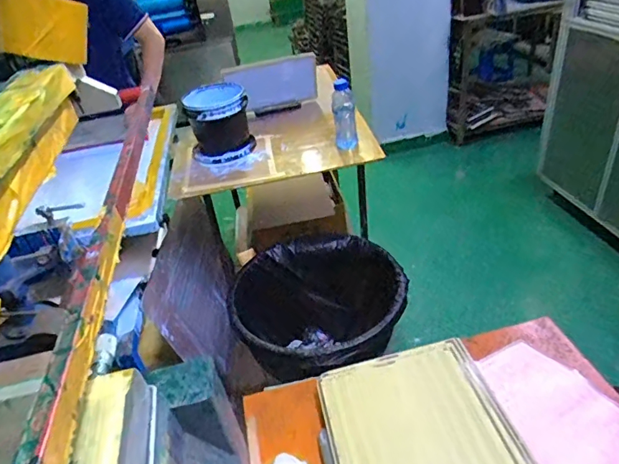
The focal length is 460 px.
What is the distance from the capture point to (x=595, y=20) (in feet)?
6.14

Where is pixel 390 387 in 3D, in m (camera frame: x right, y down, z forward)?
(0.165, 0.315, 0.937)

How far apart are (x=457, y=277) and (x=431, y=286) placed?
12.5 centimetres

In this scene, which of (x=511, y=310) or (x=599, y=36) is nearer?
(x=599, y=36)

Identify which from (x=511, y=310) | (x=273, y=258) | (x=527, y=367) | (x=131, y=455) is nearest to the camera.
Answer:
(x=131, y=455)

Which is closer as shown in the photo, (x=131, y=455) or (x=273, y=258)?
(x=131, y=455)

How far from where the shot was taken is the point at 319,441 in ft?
2.88

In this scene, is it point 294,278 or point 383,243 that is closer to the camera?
point 294,278

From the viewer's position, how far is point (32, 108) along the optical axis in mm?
346

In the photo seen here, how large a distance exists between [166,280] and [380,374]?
0.89m

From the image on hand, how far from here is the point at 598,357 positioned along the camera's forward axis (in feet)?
6.26

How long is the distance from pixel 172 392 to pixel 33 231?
2.376ft

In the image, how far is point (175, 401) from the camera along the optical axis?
685mm

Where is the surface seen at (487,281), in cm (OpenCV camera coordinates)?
(80.8, 22.4, 209.1)

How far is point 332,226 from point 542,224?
0.92 meters

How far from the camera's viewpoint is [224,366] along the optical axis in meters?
1.79

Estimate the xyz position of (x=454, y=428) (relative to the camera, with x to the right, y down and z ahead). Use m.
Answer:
(0.266, 0.360, 0.847)

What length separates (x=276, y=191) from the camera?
2120mm

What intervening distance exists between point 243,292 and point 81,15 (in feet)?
3.93

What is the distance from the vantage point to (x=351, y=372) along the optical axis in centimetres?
97.8

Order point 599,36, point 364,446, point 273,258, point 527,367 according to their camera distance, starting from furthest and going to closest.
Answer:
point 599,36 → point 273,258 → point 527,367 → point 364,446

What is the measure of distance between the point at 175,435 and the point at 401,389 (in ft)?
1.51

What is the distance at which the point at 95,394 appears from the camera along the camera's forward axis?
2.062 feet
